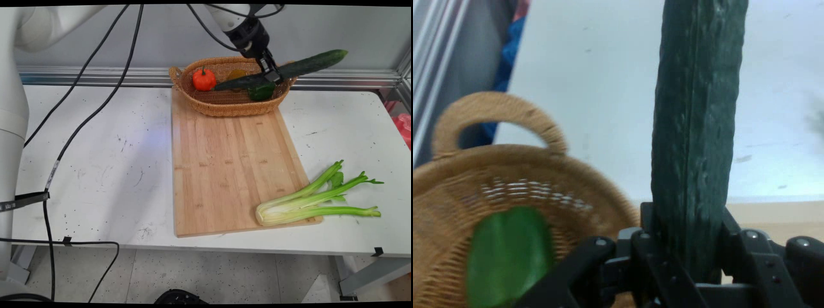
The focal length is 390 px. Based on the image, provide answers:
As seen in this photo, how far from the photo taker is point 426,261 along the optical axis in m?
0.35

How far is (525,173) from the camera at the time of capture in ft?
1.11

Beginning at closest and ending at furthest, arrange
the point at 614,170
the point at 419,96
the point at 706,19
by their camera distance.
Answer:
the point at 706,19 < the point at 614,170 < the point at 419,96

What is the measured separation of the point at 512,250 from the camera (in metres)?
0.30

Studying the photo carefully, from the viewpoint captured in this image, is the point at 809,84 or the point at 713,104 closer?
the point at 713,104

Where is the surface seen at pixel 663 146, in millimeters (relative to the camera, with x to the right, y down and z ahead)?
(16, -3, 142)

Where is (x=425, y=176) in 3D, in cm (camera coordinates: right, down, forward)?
(-15.8, 1.9, 31.9)

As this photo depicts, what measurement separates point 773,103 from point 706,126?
0.34 metres

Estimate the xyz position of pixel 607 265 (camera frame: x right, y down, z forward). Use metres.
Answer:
(-0.004, 0.037, 0.128)

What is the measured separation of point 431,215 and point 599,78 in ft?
0.86

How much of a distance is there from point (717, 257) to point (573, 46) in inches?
17.54

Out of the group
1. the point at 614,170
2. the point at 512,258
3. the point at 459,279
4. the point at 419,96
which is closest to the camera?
the point at 512,258

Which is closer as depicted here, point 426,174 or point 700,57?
point 700,57

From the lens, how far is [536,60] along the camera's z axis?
538 mm

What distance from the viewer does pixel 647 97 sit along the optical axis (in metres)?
0.48

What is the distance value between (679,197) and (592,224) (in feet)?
0.67

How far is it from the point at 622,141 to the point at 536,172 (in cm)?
14.1

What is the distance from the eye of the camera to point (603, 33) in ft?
1.79

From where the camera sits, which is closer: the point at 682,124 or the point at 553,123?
the point at 682,124

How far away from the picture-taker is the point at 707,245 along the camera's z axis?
146mm

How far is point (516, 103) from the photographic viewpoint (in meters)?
0.29

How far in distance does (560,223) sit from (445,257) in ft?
0.36

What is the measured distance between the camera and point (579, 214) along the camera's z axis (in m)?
0.34
